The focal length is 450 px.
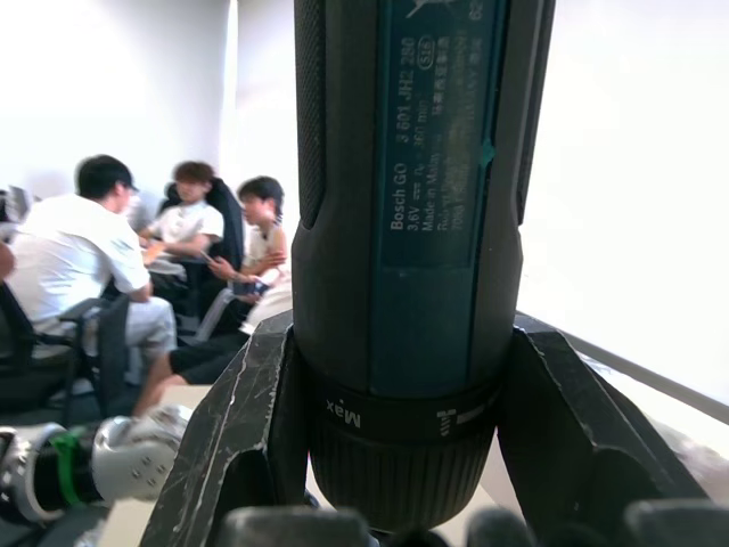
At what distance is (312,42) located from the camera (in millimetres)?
60

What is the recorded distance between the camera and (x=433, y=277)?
0.205 ft

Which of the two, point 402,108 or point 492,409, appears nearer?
point 402,108

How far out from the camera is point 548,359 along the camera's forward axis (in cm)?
6.8

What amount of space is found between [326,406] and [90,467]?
356 millimetres

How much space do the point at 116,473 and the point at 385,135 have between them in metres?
0.382

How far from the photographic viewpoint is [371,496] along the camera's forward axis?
79 millimetres

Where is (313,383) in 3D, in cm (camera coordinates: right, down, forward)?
(-0.9, 1.9, 7.6)

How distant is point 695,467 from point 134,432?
2.052 feet

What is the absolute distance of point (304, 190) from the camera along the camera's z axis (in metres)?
0.067

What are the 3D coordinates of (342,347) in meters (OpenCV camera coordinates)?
(-0.004, 0.012, 0.068)

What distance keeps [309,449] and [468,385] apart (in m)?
0.036

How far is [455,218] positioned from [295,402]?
0.127 ft

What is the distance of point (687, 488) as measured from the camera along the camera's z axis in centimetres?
5.4

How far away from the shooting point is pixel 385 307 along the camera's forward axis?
6.4 centimetres

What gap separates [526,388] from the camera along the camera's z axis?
72 millimetres

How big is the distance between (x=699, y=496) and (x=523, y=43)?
6.0cm

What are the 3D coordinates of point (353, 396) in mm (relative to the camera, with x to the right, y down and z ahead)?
(-2, 20, 70)

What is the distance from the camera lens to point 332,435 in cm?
7.7
